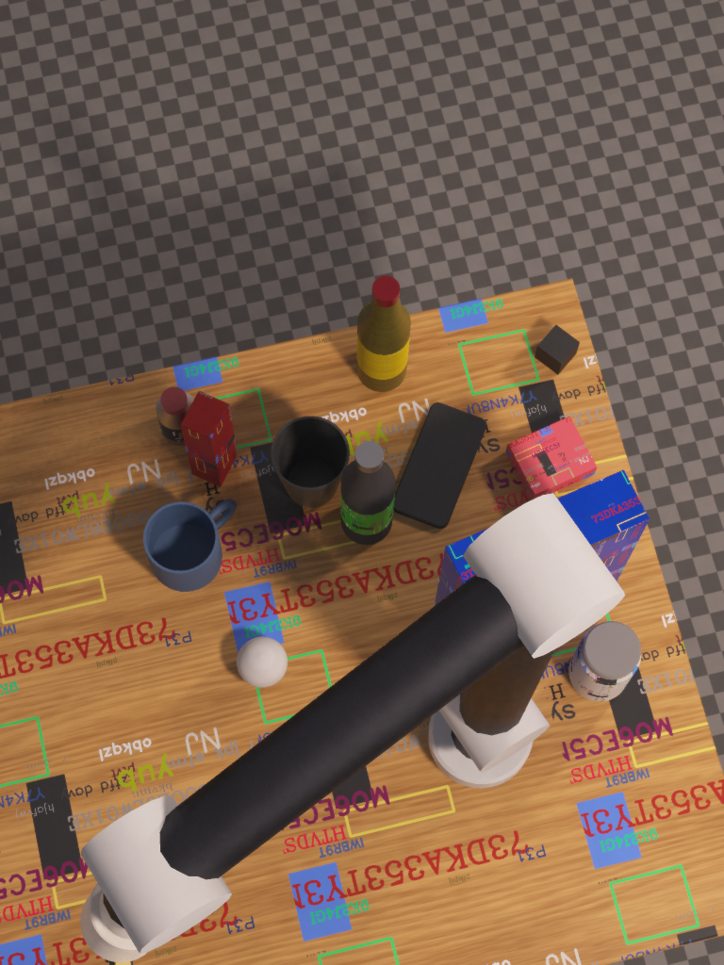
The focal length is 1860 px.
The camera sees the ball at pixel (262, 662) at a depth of 2.05m.
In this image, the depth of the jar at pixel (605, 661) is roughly 1.99m.
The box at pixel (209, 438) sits 2.01m from the camera.
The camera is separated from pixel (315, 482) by 2.17m.
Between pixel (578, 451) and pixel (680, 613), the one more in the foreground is pixel (578, 451).
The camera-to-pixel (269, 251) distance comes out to 3.09m.
